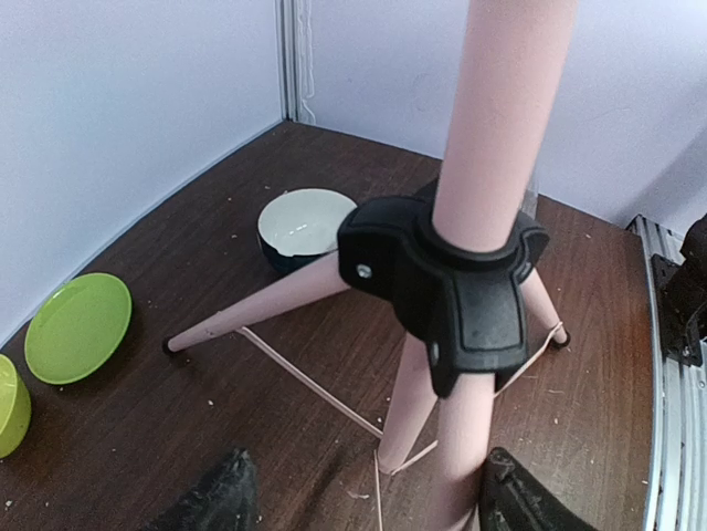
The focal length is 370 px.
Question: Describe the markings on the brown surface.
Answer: The dark brown surface has a wood-grain look and is scattered with small pale specks.

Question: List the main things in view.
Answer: Pink stand with black hub, white-lined bowl, green plate, yellow-green container, brown surface, pale walls, metal rail, dark gripper fingers

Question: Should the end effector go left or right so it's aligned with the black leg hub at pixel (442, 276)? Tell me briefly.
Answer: From what I can see, right.

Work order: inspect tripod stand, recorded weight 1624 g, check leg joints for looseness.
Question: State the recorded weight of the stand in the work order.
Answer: The recorded weight of the stand is 1624 g.

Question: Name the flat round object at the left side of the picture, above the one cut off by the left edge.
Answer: It is a green plate.

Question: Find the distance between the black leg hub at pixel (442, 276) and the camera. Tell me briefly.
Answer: The depth is 9.4 cm.

